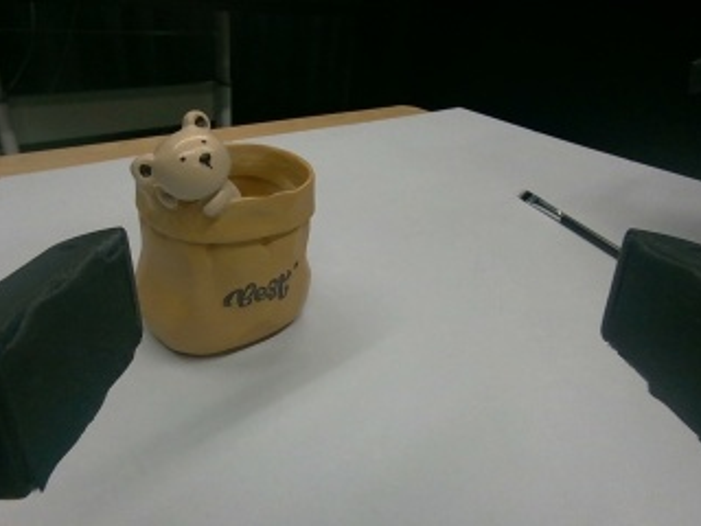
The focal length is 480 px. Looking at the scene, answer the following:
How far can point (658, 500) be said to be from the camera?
0.180 m

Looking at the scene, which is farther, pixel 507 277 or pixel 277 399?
pixel 507 277

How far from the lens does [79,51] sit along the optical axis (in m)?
1.521

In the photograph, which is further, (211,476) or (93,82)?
(93,82)

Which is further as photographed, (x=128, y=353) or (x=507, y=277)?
(x=507, y=277)

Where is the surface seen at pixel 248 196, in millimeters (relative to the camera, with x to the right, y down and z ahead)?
(-54, -35, 248)

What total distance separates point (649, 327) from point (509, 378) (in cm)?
15.8

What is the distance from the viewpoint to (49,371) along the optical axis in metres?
0.061

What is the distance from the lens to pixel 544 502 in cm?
17.3

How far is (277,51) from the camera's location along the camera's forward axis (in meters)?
2.153

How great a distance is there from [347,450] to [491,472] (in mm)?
56

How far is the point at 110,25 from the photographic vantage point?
1.571 m

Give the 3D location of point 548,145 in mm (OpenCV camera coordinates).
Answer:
(250, -148, 605)

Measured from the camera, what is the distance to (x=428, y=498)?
6.64 inches

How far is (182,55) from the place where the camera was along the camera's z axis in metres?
1.765

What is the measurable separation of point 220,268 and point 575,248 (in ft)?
0.909

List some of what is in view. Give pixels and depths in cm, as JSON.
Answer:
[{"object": "pot", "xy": [226, 257], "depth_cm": 19.2}]
